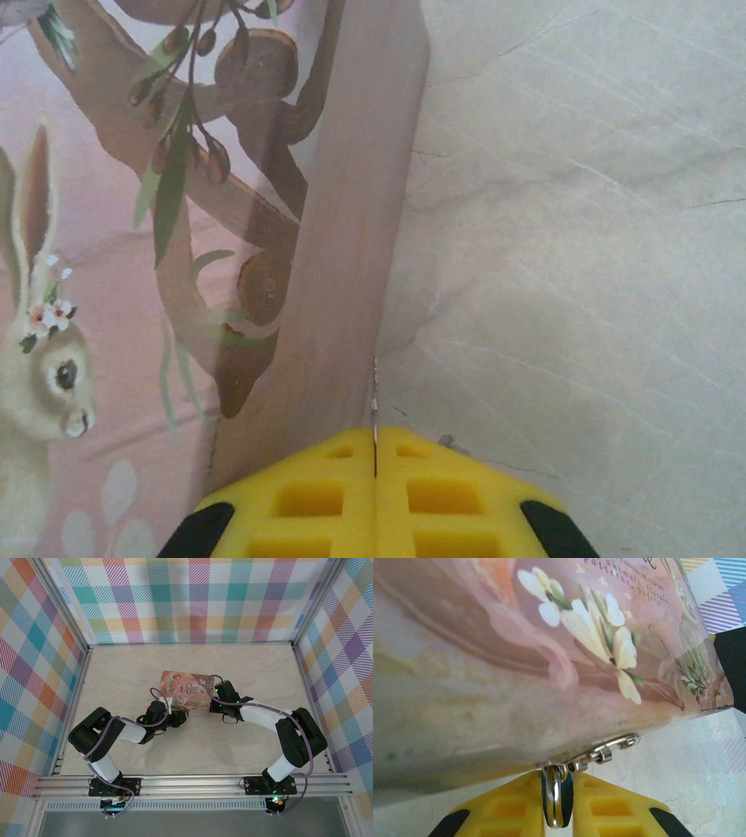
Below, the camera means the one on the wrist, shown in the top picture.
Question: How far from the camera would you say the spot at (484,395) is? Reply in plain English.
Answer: The photo places the spot at (484,395) at a depth of 13.5 cm.

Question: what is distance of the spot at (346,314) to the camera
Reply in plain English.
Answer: The z-distance from the camera to the spot at (346,314) is 11.6 cm.

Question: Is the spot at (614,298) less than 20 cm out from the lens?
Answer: yes

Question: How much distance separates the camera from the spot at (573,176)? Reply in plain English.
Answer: The camera sees the spot at (573,176) at a depth of 13.4 cm.

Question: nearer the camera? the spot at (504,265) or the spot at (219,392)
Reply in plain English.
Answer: Measured from the camera, the closer of the spot at (504,265) and the spot at (219,392) is the spot at (219,392).

